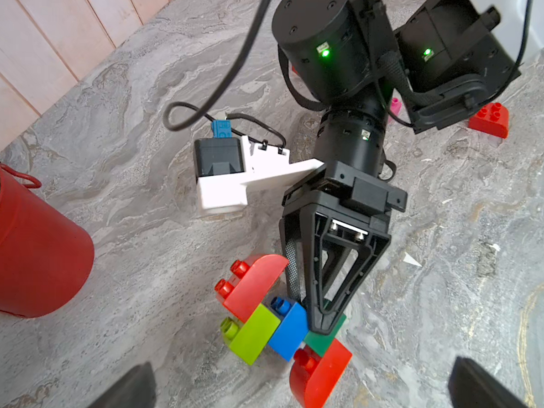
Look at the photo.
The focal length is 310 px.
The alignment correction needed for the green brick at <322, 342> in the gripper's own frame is 1.4 cm right and 9.2 cm down.
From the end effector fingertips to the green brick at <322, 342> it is 12.8 cm.
